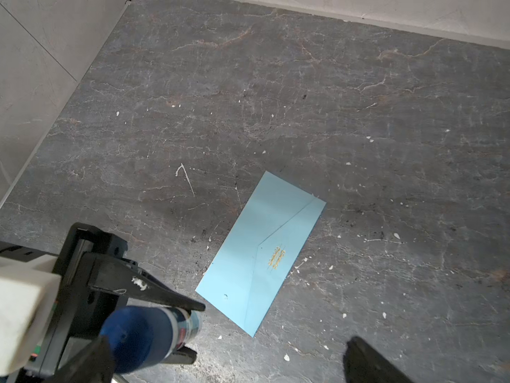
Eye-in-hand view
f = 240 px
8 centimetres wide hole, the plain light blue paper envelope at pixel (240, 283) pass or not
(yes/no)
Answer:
no
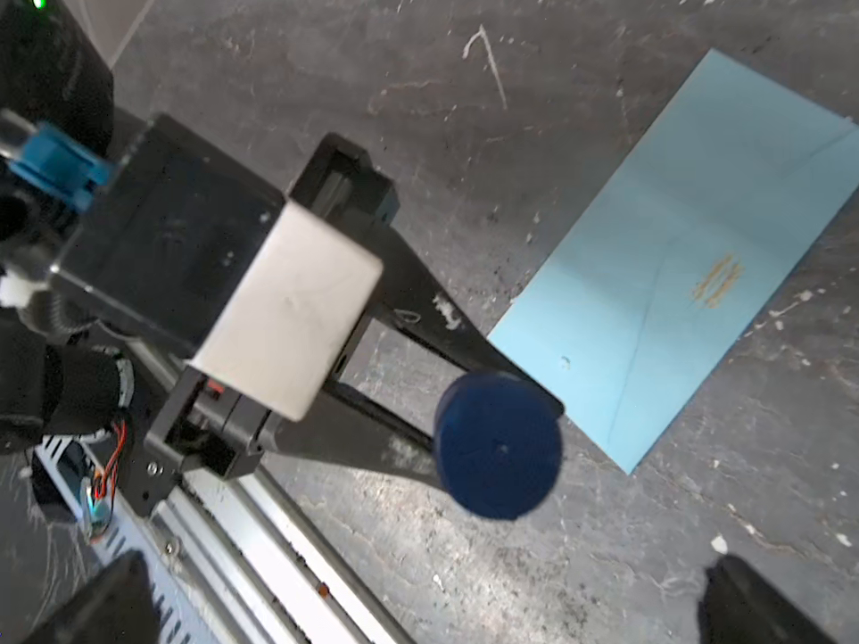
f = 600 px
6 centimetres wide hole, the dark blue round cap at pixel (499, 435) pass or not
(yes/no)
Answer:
yes
